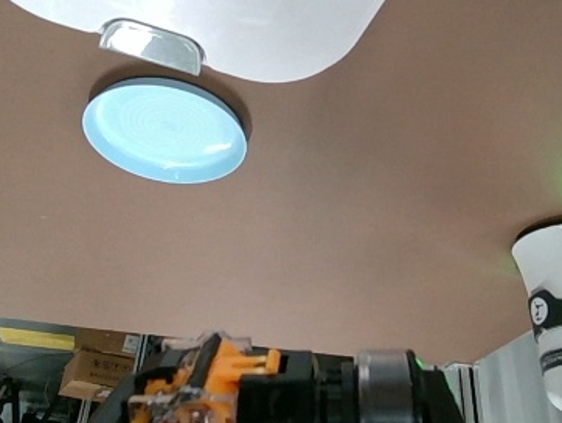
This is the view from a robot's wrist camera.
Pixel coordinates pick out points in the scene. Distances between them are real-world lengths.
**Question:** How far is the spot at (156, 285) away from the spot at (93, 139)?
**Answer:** 478 millimeters

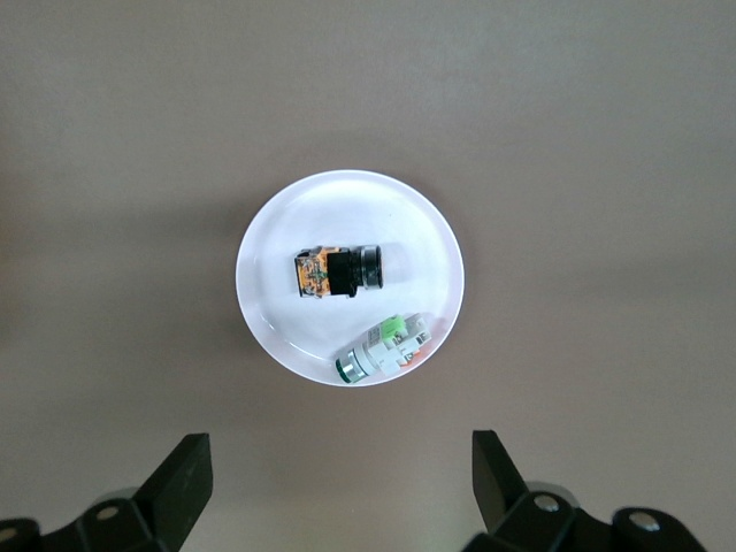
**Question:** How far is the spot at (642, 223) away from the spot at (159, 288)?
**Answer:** 408 millimeters

